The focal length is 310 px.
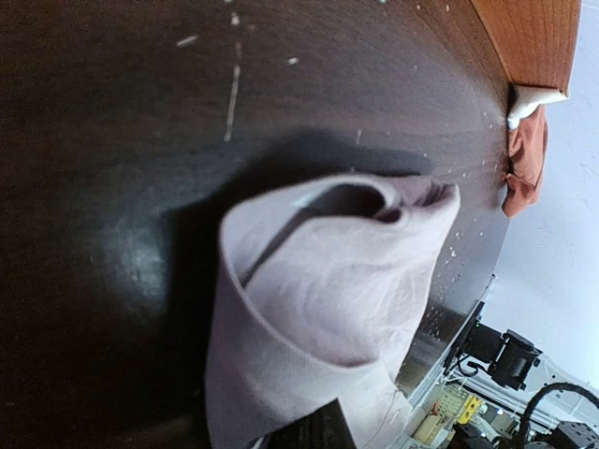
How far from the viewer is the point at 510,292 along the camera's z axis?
65.4 cm

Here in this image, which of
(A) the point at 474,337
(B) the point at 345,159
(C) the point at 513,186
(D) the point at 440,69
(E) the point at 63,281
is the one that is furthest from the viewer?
(A) the point at 474,337

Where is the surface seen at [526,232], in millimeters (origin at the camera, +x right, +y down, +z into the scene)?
(501, -3, 606)

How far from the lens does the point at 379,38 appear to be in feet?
0.219

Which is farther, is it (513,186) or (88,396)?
(513,186)

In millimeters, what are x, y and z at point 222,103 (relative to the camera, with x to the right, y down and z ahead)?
(-13, -20, 45)

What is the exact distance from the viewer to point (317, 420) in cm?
6.6

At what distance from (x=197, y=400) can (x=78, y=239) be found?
0.155ft

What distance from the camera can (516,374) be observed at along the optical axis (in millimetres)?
402

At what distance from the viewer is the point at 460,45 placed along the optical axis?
0.345 feet

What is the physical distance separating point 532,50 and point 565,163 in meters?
0.584

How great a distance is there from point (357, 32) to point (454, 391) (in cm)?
94.4

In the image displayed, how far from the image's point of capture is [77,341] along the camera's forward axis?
0.038m

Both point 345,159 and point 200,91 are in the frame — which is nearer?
point 200,91

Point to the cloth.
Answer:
(328,290)

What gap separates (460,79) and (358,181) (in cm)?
8.6

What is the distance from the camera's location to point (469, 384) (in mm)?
695

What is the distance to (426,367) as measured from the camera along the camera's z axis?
30.1 centimetres
